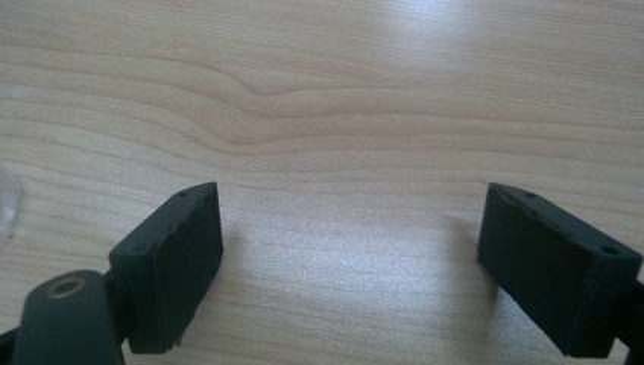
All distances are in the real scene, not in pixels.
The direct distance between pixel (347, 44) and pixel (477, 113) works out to 6.4 centimetres.
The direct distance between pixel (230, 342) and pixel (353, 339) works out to 3.4 centimetres.
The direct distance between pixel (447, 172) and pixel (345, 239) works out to 4.5 centimetres.
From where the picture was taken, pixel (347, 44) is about 14.8 centimetres away.
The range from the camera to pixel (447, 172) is 11.7 centimetres.
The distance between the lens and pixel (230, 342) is 9.2 centimetres.
